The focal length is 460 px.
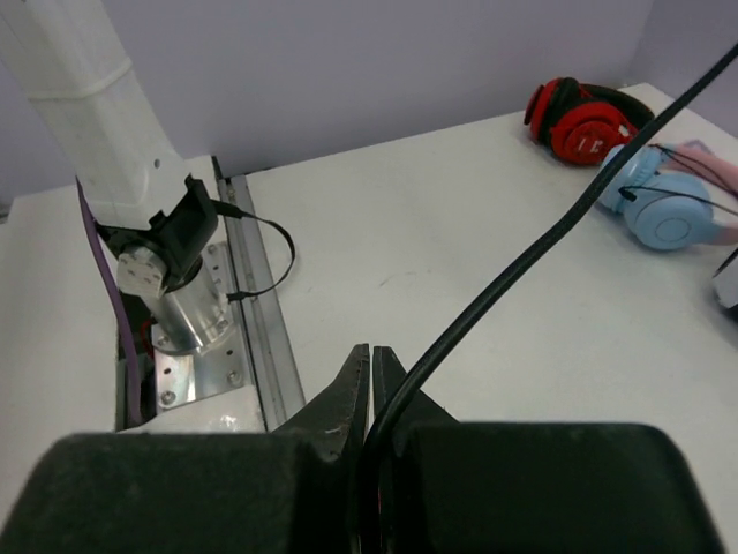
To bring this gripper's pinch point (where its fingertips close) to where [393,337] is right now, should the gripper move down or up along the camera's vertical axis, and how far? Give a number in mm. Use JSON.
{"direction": "down", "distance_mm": 34}

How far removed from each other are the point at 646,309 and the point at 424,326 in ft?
0.757

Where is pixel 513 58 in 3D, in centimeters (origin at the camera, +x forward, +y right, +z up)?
(70.5, 21.8, 34.7)

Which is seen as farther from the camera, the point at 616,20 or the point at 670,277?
the point at 616,20

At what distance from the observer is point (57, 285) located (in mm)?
511

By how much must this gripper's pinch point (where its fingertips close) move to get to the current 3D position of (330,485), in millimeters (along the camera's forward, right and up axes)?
(-103, -2, 3)

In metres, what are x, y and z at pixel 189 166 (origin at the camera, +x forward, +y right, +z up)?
(0.643, -0.264, 0.161)

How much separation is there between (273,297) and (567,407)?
312 mm

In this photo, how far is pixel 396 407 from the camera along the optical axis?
0.294ft

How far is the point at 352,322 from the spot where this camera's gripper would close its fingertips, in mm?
323

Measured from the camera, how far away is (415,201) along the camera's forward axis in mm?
591

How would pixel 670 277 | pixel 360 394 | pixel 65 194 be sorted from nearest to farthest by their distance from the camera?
pixel 360 394
pixel 670 277
pixel 65 194

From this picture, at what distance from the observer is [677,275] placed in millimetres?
494

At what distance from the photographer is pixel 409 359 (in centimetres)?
43.9

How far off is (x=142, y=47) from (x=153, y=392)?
40.6cm

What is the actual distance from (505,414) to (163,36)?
1.855 ft

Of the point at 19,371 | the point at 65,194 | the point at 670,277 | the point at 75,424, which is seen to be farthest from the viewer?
the point at 65,194

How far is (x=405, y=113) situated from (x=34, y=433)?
24.28 inches

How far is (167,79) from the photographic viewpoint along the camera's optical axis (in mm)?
569

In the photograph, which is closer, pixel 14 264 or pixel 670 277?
pixel 670 277

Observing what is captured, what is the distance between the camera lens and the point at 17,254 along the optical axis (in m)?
0.546

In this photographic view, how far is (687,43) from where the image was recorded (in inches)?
27.16

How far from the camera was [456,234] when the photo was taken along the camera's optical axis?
548mm

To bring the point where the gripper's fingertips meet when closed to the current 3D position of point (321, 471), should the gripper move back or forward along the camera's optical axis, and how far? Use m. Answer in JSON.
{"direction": "back", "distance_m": 0.106}

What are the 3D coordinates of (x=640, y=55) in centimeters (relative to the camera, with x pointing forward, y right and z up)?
(77.0, 45.6, 38.5)

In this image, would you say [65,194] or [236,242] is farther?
[65,194]

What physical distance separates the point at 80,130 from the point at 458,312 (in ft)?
1.169
